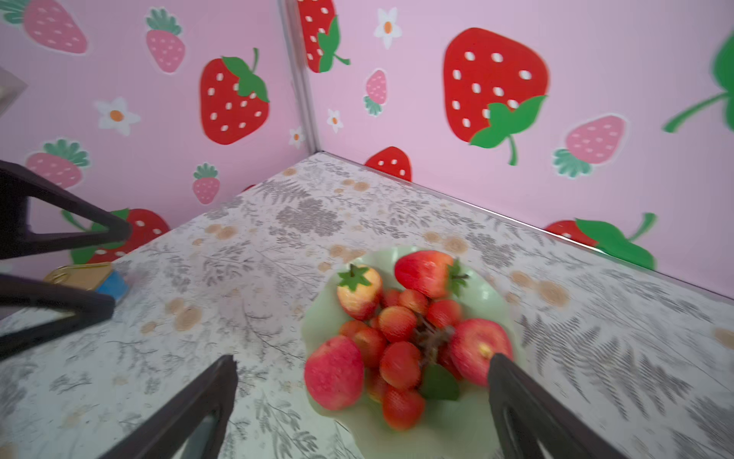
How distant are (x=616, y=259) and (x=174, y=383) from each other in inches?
25.25

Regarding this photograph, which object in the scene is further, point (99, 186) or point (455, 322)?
point (99, 186)

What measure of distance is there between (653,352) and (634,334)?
2.2 cm

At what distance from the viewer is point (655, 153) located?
0.341 meters

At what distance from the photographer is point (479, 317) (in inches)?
11.79

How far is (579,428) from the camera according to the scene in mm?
61

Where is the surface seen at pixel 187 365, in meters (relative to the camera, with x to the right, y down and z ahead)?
(-0.225, 0.172, 0.331)

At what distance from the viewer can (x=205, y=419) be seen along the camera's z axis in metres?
0.079

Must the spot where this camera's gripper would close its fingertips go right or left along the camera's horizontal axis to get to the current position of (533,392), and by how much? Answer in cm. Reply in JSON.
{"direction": "right", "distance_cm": 4.9}

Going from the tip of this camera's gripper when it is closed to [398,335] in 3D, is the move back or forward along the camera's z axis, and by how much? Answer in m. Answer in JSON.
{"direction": "forward", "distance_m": 0.168}

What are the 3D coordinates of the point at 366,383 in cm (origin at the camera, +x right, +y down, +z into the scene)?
(0.4, 15.3, 26.1)

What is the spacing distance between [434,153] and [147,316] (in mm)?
582

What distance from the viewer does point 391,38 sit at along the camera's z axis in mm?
508

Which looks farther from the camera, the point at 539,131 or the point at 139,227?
the point at 139,227

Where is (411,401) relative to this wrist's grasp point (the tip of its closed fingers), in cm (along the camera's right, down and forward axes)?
(4.5, 10.1, 13.8)

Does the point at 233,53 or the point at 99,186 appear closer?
the point at 99,186

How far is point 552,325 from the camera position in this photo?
328 mm

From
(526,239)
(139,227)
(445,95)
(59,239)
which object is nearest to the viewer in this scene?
(59,239)

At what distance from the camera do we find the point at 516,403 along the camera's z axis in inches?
3.02

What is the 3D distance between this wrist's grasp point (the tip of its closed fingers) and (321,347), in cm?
16.3

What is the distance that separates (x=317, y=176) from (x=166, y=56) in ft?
1.201

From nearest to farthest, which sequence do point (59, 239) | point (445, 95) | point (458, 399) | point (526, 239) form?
point (59, 239), point (458, 399), point (526, 239), point (445, 95)

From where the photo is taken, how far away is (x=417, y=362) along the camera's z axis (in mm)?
235

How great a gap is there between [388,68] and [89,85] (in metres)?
0.538

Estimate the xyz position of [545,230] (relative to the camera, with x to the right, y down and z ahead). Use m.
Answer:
(0.339, 0.013, 0.476)

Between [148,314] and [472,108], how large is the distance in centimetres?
62.5

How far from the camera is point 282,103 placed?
71.0 centimetres
